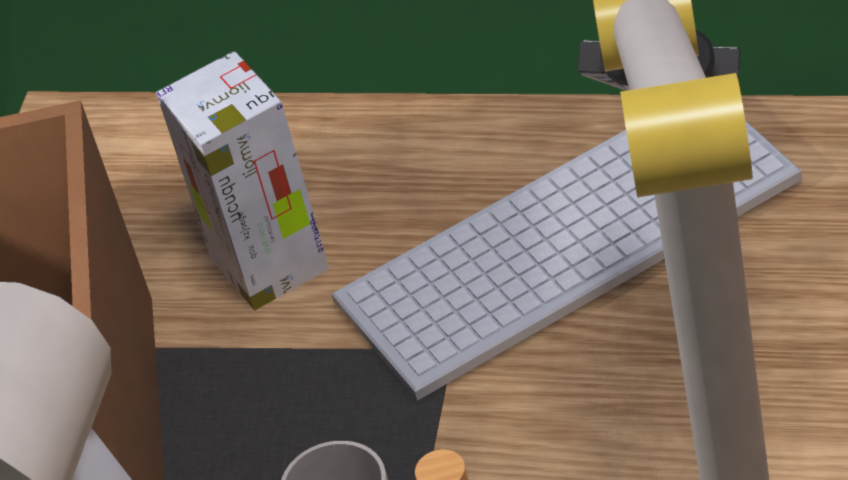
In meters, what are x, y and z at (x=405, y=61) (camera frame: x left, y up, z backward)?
(0.025, 0.240, -3.694)

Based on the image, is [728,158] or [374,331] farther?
[374,331]

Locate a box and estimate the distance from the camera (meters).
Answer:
(244, 179), 2.085 meters

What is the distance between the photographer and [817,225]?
2133 millimetres

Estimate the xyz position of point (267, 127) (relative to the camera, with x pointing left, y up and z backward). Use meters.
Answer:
(0.118, 0.085, -2.067)

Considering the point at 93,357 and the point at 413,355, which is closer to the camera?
the point at 93,357

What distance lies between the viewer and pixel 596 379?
206.3 cm

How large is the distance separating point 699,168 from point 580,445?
2.356 feet

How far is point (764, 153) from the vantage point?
2169 millimetres

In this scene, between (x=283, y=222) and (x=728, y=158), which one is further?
(x=283, y=222)

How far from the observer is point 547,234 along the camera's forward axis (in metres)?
2.15

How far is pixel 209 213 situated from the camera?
2139 millimetres

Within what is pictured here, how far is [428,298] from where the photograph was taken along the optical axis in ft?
6.97

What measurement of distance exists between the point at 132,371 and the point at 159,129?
37.5cm

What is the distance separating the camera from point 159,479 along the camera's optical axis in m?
2.04

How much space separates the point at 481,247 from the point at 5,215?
14.52 inches

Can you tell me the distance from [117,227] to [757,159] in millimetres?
504

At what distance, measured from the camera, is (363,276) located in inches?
84.87
